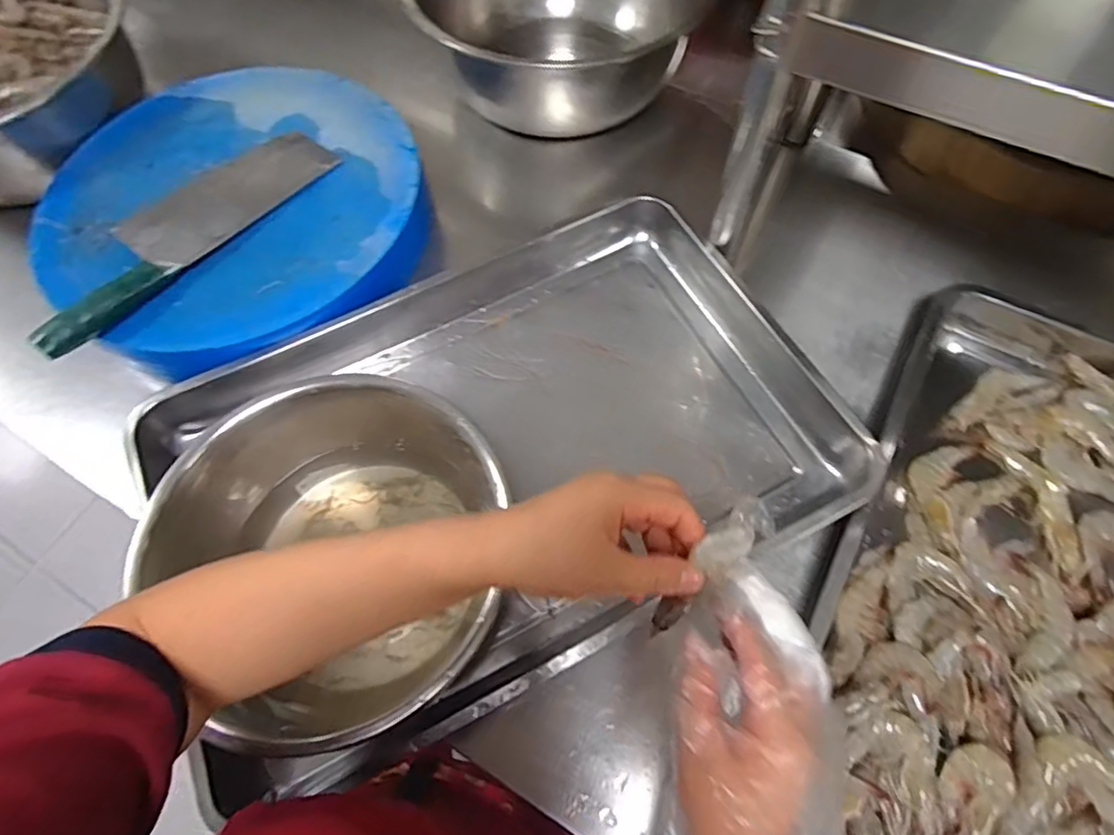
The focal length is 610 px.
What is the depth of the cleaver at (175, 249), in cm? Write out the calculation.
Edge pixels: (29, 337), (308, 136)
True span ≈ 35.8 cm
Span in pixels = √((308 − 29)² + (337 − 136)²) = 344 px
Distance from the camera = focal length × true span / span in pixels = 610 × 35.8 / 344 = 63.5 cm
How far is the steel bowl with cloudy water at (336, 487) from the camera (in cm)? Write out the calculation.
Edge pixels: (123, 592), (500, 592)
True span ≈ 31.2 cm
Span in pixels = 500 − 123 = 377 px
Distance from the camera = focal length × true span / span in pixels = 610 × 31.2 / 377 = 50.5 cm
